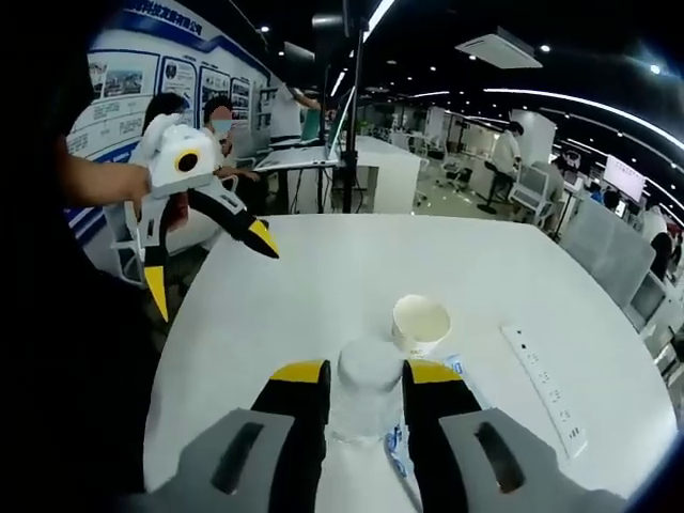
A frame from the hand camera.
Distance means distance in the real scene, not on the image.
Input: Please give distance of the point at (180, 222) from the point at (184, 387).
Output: Close to 22.3 cm.
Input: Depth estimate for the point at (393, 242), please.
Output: Maybe 55.8 cm.
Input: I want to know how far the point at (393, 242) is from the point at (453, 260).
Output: Looks like 15.5 cm.
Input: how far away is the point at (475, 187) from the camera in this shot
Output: It's about 335.0 cm away.
